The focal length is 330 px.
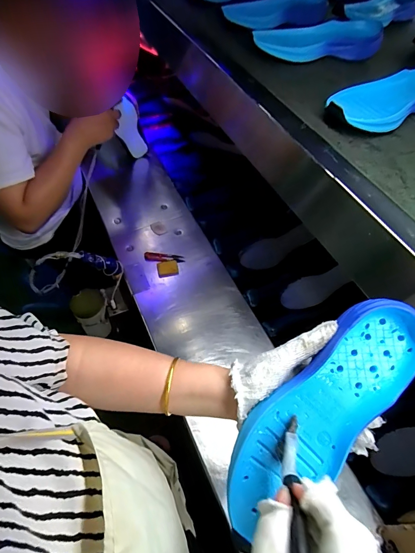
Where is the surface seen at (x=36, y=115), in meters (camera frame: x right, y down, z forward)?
(-0.468, -0.439, 0.911)

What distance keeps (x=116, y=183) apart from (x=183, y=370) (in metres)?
0.845

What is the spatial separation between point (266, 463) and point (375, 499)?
46.6 cm

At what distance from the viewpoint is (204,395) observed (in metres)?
0.343

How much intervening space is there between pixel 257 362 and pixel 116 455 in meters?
0.151

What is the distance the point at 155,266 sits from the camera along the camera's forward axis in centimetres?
84.6

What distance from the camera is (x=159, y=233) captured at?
918 mm

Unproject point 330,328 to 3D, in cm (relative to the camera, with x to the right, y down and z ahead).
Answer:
(12.0, 5.1, 32.8)

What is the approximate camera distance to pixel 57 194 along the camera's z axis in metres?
0.778

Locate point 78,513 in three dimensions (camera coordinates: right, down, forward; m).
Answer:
(-0.083, 0.153, 0.215)

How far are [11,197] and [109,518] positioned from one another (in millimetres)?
715

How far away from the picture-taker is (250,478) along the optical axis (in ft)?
1.043

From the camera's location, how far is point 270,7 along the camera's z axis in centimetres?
71.4

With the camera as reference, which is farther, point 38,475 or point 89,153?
point 89,153

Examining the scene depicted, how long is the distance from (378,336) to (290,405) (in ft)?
0.363

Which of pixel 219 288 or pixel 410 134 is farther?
pixel 219 288

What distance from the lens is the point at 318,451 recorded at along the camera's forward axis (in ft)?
1.050

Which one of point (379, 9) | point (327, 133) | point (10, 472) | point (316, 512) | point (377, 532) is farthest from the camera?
point (379, 9)

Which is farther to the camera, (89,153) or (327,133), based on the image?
(89,153)

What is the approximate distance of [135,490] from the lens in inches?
9.32

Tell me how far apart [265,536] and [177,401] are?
5.77 inches

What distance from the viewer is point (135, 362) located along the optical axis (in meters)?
0.351

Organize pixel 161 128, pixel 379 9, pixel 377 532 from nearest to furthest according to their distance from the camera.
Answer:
pixel 377 532 → pixel 379 9 → pixel 161 128
